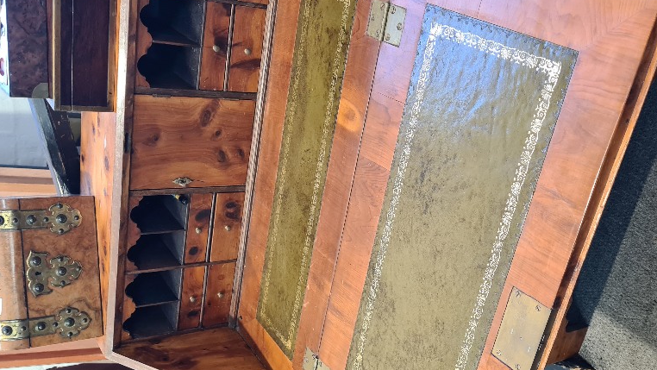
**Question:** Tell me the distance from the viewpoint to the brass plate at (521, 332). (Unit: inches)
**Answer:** 39 inches

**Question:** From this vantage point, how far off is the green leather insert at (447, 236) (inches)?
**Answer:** 42 inches

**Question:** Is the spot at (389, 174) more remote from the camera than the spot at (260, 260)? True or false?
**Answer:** false

